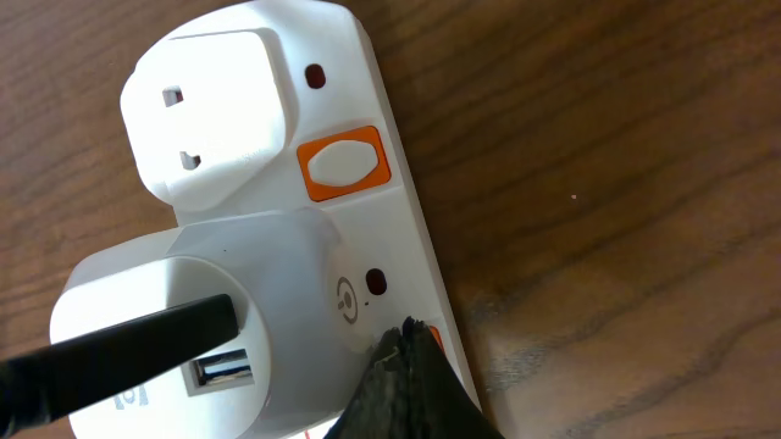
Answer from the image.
Where should a text box go to avoid covering the white adapter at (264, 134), left or right? Answer: Right
Compared with the spot now at the image centre, does the white adapter slip out of the picture later or earlier when the camera turns right? Answer: Earlier
